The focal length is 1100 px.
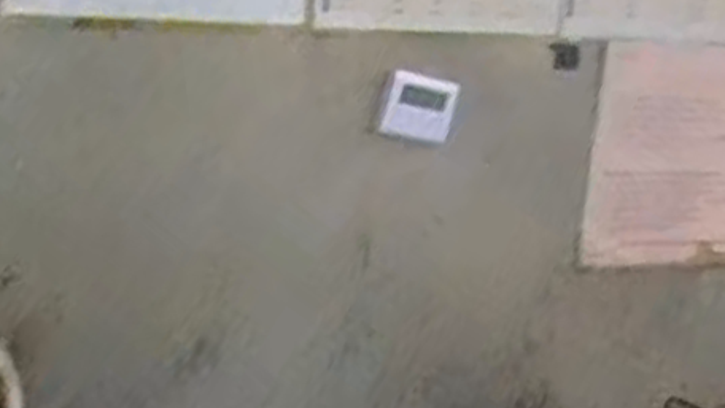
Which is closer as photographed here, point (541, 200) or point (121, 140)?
point (121, 140)

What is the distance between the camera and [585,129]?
3.211 feet

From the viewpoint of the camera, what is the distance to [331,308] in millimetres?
954

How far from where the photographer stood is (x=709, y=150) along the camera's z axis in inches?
39.79

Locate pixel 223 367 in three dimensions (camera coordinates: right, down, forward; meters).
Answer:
(-0.112, 0.134, 0.927)

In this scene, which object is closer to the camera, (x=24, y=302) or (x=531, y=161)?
(x=24, y=302)

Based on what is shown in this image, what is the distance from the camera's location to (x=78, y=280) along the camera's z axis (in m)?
0.874

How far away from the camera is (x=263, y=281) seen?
0.928m

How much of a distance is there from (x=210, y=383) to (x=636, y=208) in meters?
0.412

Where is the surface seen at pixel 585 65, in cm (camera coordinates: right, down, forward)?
(19.8, -12.3, 96.4)

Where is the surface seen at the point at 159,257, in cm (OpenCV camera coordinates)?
(-15.8, 4.2, 89.3)

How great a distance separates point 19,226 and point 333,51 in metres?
0.268

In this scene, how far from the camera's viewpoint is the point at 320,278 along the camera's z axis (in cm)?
94.5

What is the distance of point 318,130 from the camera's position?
0.901 meters

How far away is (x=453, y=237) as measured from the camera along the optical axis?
968mm

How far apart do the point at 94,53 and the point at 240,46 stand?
4.17 inches

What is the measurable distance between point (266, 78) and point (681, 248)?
0.437 metres

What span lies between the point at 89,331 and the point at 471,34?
0.388 meters

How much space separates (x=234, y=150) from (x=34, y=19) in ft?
0.573

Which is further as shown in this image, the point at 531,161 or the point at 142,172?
the point at 531,161

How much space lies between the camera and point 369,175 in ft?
3.039
